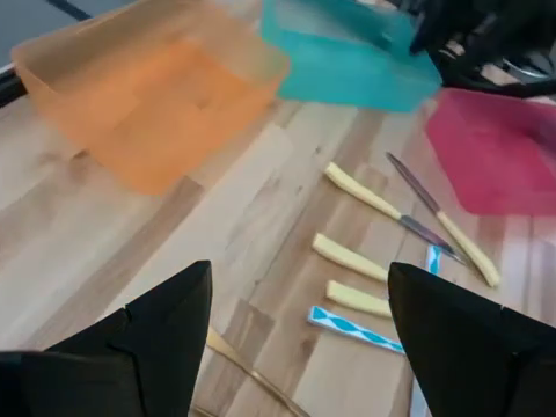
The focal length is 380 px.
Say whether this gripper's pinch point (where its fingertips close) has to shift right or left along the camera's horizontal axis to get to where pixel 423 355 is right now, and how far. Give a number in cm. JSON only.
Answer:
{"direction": "right", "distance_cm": 2.8}

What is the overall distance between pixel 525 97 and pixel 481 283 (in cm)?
37.1

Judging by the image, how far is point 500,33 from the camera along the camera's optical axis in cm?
29.6

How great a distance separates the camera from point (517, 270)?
1.617 feet

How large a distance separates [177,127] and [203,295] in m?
0.378

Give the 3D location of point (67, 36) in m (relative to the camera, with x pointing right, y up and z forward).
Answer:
(-0.223, 0.183, 0.389)

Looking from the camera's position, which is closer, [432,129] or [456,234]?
[456,234]

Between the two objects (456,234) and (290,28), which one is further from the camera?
(290,28)

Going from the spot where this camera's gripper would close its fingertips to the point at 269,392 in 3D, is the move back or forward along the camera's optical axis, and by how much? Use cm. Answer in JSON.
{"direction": "forward", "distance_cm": 20.8}

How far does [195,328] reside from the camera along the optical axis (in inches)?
3.47

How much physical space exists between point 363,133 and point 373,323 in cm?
27.6

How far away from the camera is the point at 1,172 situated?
1.124ft

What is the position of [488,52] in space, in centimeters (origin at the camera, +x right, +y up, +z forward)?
(16.8, 12.5, 30.4)

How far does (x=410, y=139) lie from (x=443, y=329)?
533 millimetres

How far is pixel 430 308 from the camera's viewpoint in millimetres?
84

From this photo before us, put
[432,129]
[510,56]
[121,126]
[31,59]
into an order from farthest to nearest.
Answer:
[432,129] → [121,126] → [31,59] → [510,56]

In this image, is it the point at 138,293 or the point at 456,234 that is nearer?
the point at 138,293

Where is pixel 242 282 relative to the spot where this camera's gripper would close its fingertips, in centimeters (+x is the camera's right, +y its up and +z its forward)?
(-4.1, -5.1, 25.4)

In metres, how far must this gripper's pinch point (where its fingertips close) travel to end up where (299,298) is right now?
0.273

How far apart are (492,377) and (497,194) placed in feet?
1.592

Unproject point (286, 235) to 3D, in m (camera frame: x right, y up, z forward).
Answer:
(0.009, -0.030, 0.408)

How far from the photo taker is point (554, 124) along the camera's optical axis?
0.649 meters

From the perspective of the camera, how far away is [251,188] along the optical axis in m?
0.427

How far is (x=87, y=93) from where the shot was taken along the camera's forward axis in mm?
421

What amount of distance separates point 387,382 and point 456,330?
32.2 cm

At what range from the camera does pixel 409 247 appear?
455 mm

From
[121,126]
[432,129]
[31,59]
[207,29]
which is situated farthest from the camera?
[432,129]
